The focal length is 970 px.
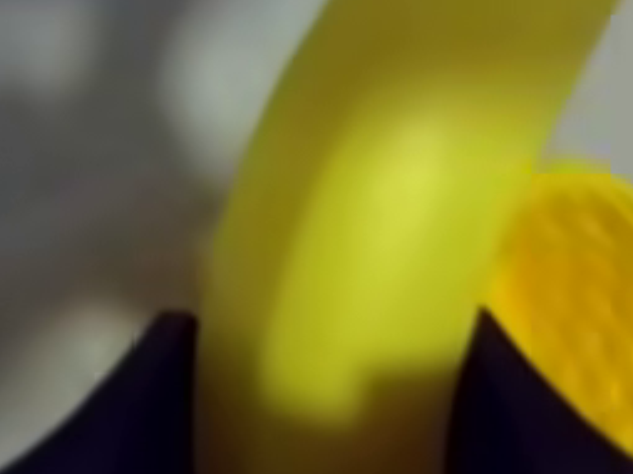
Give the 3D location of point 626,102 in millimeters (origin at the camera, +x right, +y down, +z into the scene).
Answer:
(139, -59, 414)

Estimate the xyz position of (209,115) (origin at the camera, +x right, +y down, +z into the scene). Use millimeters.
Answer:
(-37, -42, 331)

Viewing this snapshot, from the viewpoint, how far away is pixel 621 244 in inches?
12.57

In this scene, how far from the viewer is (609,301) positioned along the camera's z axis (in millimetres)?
352

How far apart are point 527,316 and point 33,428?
0.199 meters

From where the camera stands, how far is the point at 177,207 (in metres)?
0.330

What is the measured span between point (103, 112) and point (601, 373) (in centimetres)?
21.6

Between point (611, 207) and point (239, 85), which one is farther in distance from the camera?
point (239, 85)

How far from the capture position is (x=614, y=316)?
355 mm

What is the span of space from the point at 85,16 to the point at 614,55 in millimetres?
231

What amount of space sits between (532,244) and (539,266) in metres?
0.012

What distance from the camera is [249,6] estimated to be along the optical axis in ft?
1.090

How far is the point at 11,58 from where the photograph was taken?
0.298m

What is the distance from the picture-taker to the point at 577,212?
0.315 meters

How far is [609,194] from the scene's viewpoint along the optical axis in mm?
284

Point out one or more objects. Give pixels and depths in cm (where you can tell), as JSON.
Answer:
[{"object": "banana", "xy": [418, 145]}, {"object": "yellow basket", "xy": [626, 318], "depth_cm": 35.1}]
